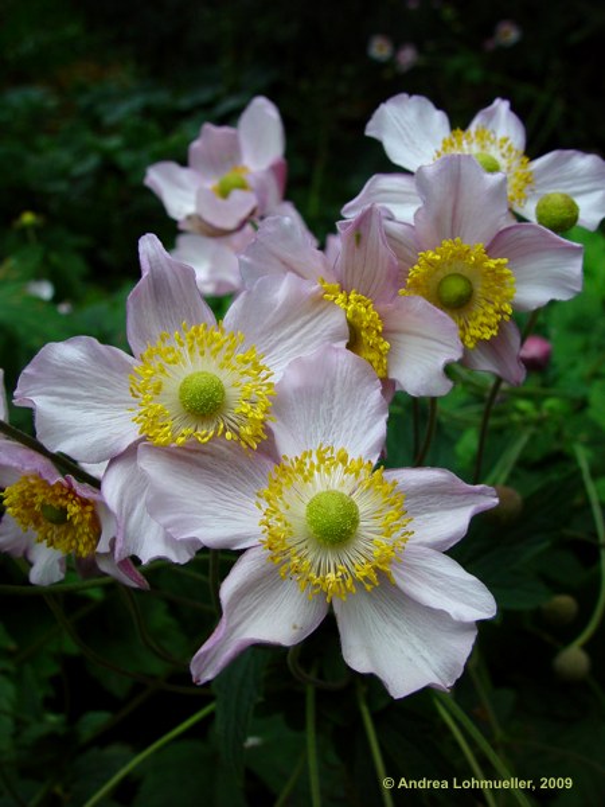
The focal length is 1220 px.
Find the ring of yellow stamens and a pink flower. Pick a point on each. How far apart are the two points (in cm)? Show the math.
Ring of yellow stamens: pixel (332, 522), depth ≈ 21.4 cm
Pink flower: pixel (330, 534), depth ≈ 21.4 cm
Difference across the image ≈ 0.2 cm
Depth difference = 21.4 - 21.4 = 0.0 cm
Distance = √(difference across the image² + depth difference²) = √(0.2² + 0.0²) = 0.2 cm
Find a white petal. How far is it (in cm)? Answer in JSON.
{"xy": [402, 639], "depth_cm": 21.1}
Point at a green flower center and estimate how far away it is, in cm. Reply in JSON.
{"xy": [332, 517], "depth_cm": 21.4}
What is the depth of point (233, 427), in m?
0.215
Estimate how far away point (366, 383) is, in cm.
21.3
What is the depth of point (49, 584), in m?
0.234
